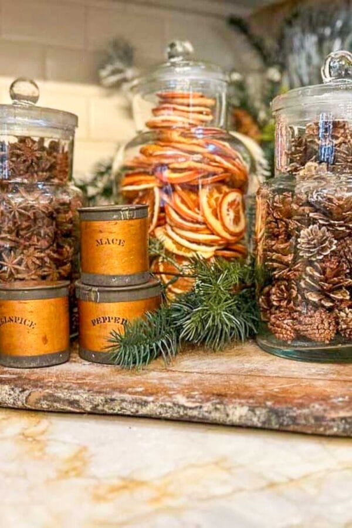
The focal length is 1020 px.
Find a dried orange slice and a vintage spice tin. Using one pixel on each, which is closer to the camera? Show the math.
Dried orange slice: pixel (212, 209), depth ≈ 109.5 cm
Vintage spice tin: pixel (110, 314), depth ≈ 99.0 cm
Compare the depths: 99.0 < 109.5
Closer to the camera: vintage spice tin
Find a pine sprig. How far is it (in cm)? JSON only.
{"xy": [193, 315], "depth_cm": 100.0}
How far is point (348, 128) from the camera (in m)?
1.00
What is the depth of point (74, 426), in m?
0.90
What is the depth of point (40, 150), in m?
1.06
